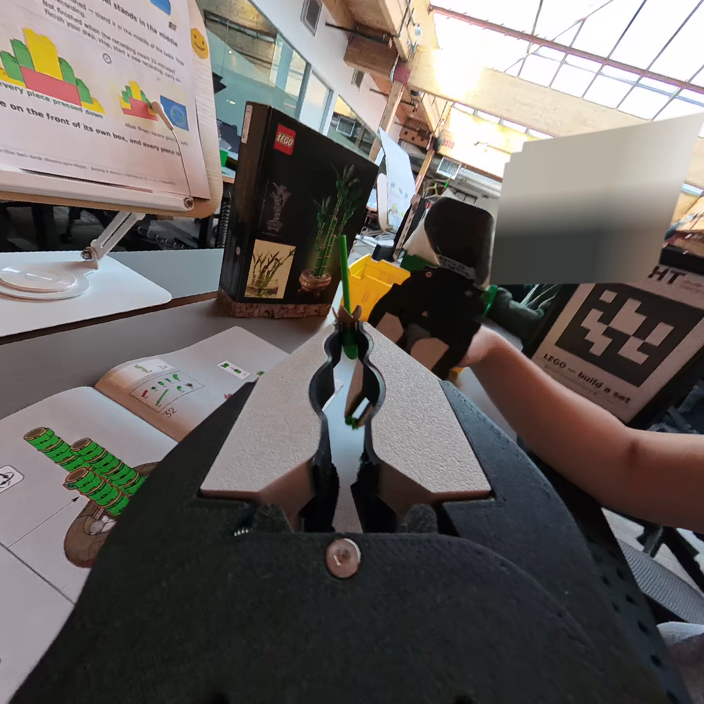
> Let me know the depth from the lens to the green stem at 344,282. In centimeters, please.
13.9cm
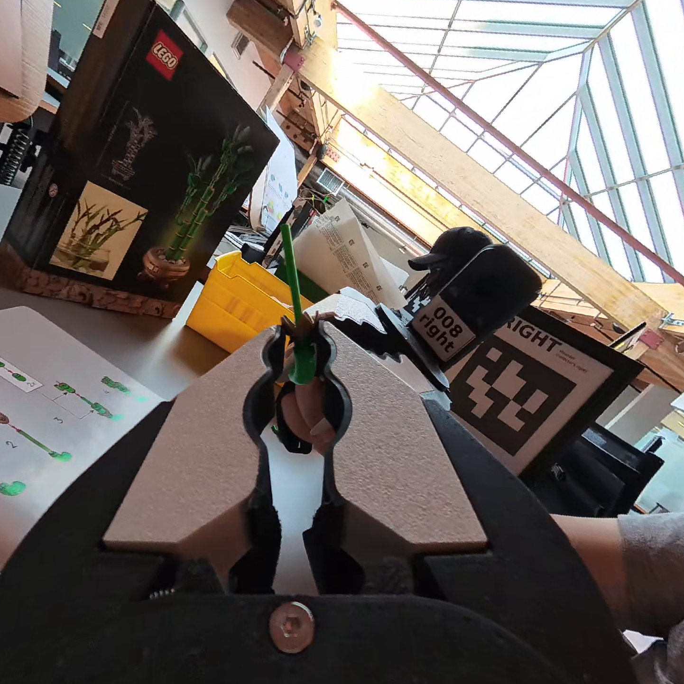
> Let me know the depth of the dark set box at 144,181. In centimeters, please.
35.5cm
